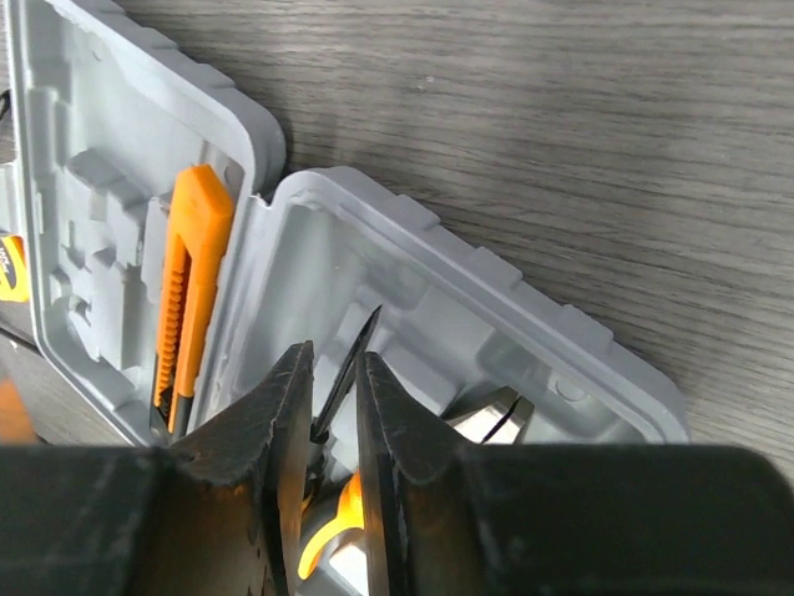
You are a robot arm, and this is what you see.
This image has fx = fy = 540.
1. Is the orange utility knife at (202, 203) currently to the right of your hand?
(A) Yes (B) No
(B) No
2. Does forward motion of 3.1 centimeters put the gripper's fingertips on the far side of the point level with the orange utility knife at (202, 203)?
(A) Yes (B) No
(B) No
